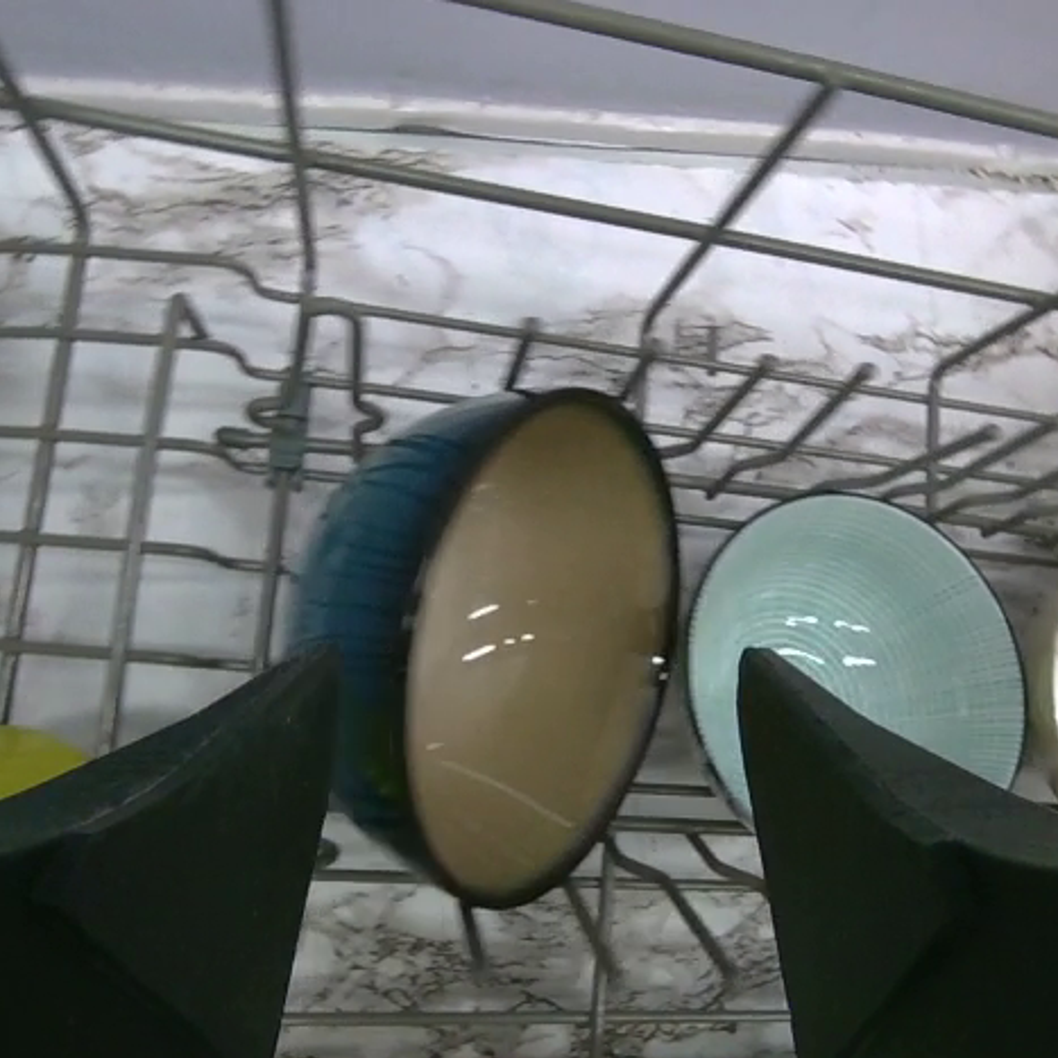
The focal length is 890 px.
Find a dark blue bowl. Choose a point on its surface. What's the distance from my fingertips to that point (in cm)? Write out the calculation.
Where the fingertips would meet: pixel (538, 667), depth ~ 14.9 cm
Dark blue bowl: pixel (442, 522), depth ~ 16.2 cm
Ahead = object depth - fingertip depth = 16.2 - 14.9 = 1.3 cm
Right of the fingertips ~ -1.8 cm
Down from the fingertips ~ -2.5 cm
Total distance = sqrt(ahead**2 + right**2 + down**2) = sqrt(1.3**2 + (-1.8)**2 + (-2.5)**2) = 3.3 cm
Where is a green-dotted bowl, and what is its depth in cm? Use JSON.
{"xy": [846, 583], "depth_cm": 29.1}
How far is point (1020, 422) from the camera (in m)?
0.376
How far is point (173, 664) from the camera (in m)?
0.284
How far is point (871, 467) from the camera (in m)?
0.355
